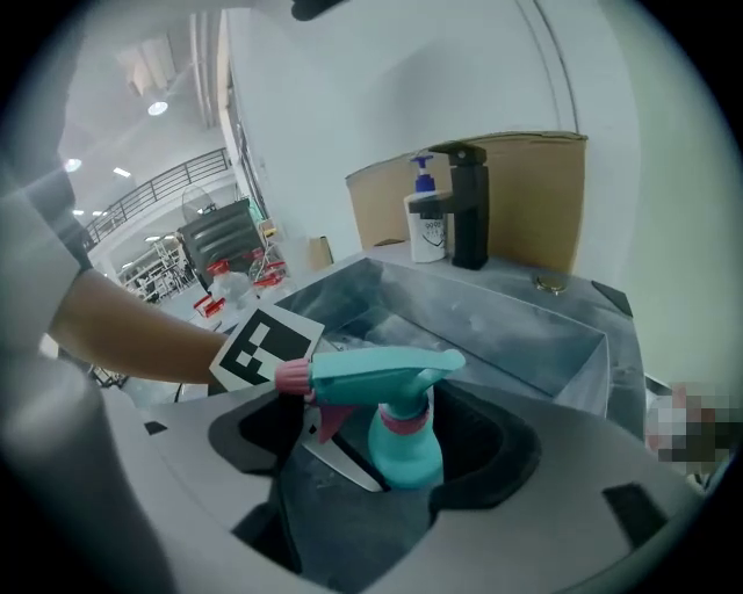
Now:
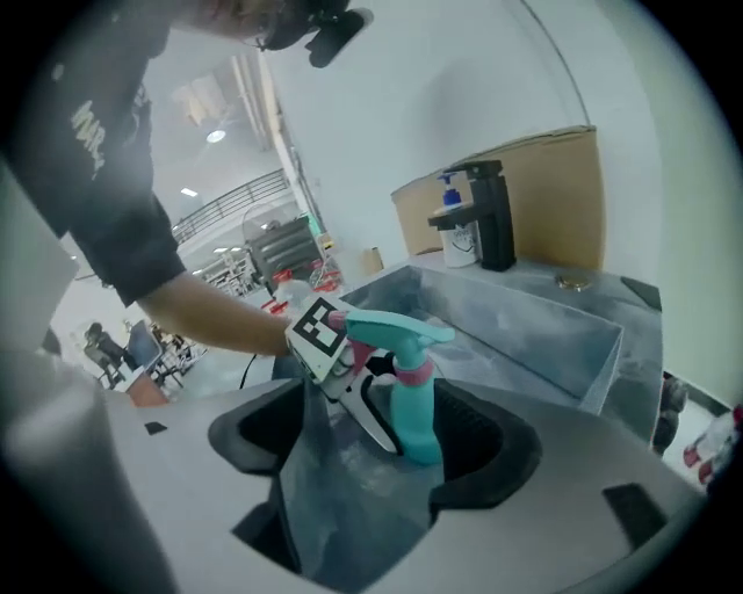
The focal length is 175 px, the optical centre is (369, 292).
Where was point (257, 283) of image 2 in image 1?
[191, 276]
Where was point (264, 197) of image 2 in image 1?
[201, 179]
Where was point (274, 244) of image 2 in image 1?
[208, 230]
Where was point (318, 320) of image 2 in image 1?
[258, 346]
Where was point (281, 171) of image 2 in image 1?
[223, 150]
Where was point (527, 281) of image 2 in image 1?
[505, 282]
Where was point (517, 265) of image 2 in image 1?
[489, 263]
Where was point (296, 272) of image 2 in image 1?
[234, 262]
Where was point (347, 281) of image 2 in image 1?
[292, 273]
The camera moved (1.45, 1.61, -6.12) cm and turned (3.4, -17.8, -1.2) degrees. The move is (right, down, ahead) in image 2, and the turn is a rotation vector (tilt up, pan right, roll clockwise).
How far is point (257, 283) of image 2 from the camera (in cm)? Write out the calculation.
Match in image 1: (191, 276)
Lens distortion: too large to triangulate
Depth ~ 466.8 cm
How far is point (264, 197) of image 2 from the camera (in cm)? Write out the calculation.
Match in image 1: (201, 179)
Lens distortion: too large to triangulate
Depth ~ 463.1 cm
